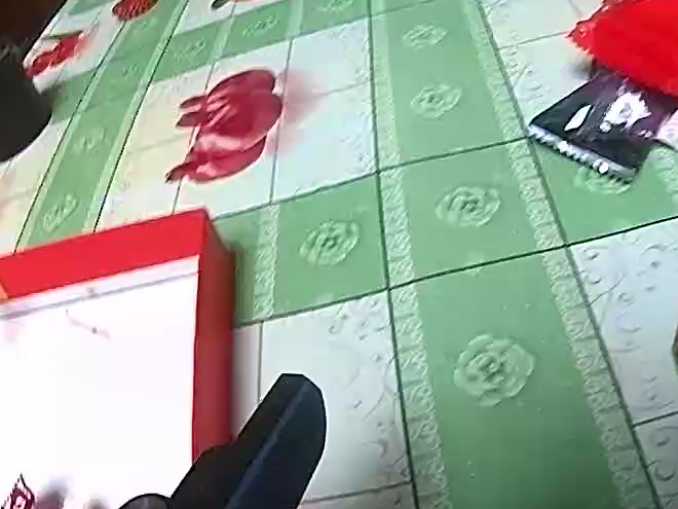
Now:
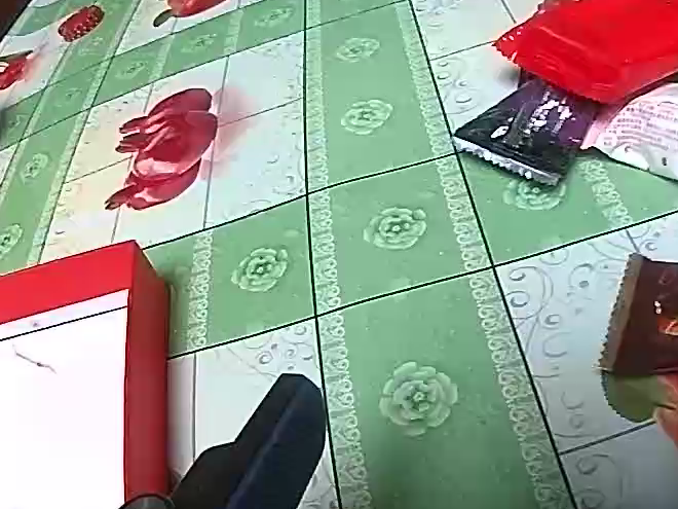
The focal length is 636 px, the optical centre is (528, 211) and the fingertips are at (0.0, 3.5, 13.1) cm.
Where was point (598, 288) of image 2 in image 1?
[669, 269]
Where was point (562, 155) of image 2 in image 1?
[634, 145]
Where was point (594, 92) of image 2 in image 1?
[668, 86]
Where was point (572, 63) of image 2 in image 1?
[646, 58]
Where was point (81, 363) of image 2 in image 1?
[142, 328]
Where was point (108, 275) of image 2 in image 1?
[174, 241]
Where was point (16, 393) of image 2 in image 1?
[70, 356]
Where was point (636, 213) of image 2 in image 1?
out of view
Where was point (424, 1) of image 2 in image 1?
out of view
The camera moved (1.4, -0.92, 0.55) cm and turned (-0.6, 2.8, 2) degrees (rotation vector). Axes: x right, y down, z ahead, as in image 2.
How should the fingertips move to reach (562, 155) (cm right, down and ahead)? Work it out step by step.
Same point in image 1: (634, 145)
Lens distortion: small
With the camera's turn undone = (634, 145) rotated by (0.6, -2.8, -2) degrees = (600, 136)
Parallax in x = 600 - 562 = 38 px
Pixels from centre = 600 - 528 = 72 px
Depth = (focal length * move right - pixels from centre * move ahead) / parallax = (636 * 1.4 - 72 * 0.55) / 38 = (890.4 - 39.6) / 38 = 850.8 / 38 = 22.4 cm
Right of the camera = (x - centre x) * depth / focal length = (562 - 528) * 22.4 / 636 = 1.2 cm
Down from the camera = (y - centre y) * depth / focal length = (155 - 211) * 22.4 / 636 = -2.0 cm
From the fingertips = (right, down, depth) - fingertips = (1.2, -2.0, 22.4) - (0.0, 3.5, 13.1) = (1.2, -5.5, 9.3) cm
Between the fingers? no
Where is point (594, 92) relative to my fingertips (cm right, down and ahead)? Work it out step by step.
Same point in image 1: (668, 86)
Lens distortion: too large to triangulate
Depth ~ 22.4 cm
Right of the camera = (x - centre x) * depth / focal length = (594 - 528) * 22.4 / 636 = 2.3 cm
Down from the camera = (y - centre y) * depth / focal length = (92 - 211) * 22.4 / 636 = -4.2 cm
From the fingertips = (right, down, depth) - fingertips = (2.3, -4.2, 22.4) - (0.0, 3.5, 13.1) = (2.3, -7.7, 9.3) cm
Between the fingers? no
